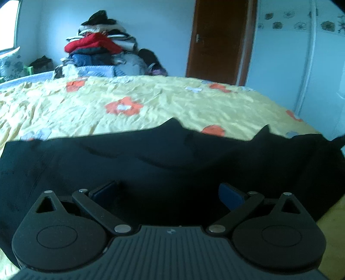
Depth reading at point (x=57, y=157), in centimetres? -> 17 cm
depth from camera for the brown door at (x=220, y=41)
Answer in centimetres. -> 206 cm
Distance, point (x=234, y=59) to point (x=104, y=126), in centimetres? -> 265 cm
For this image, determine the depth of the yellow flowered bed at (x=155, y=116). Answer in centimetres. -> 32 cm
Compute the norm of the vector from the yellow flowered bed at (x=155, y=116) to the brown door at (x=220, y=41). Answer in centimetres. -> 247 cm
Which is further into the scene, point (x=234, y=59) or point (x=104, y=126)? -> point (x=234, y=59)
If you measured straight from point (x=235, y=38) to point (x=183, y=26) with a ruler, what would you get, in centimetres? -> 85 cm
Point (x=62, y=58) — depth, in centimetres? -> 136 cm
